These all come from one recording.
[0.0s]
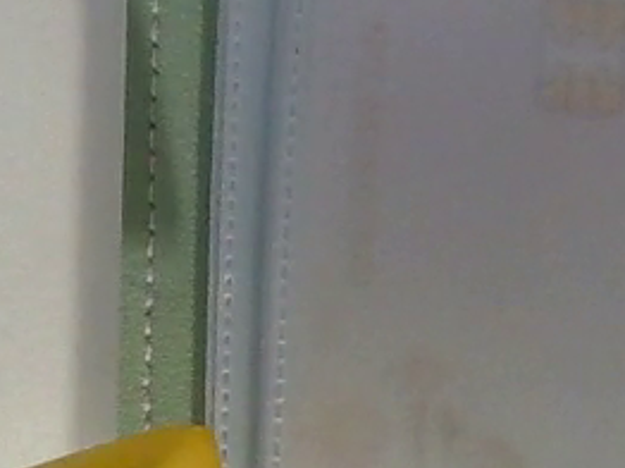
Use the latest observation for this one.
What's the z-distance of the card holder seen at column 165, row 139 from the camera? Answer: 109 millimetres.
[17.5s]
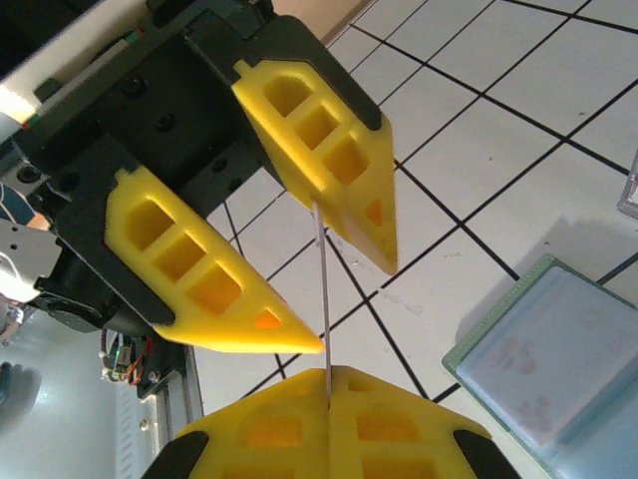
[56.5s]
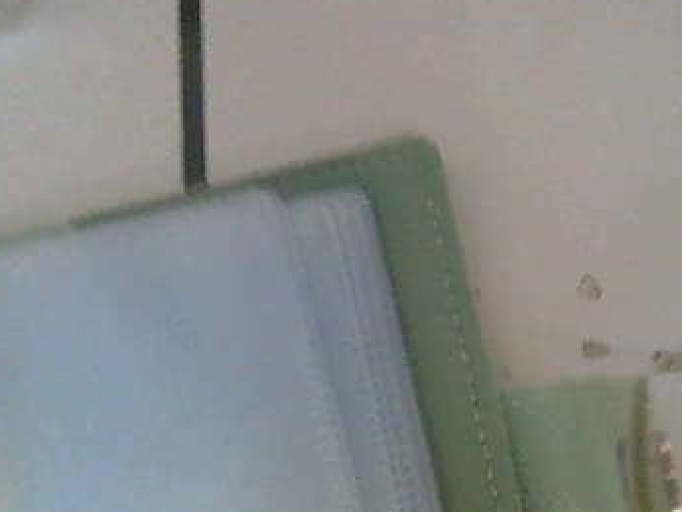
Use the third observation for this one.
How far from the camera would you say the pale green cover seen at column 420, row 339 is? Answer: 120 millimetres.
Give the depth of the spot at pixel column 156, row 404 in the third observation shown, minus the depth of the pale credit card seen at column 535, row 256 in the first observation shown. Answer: 26 millimetres.
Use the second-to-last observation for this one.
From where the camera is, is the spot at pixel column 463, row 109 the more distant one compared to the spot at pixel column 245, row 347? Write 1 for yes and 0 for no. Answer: 1
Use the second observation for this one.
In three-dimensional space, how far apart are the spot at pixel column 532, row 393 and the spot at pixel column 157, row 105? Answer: 241 millimetres.
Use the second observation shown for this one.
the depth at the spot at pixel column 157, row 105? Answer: 114 millimetres.
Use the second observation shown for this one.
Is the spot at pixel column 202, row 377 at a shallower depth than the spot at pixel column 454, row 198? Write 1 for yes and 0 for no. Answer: 0
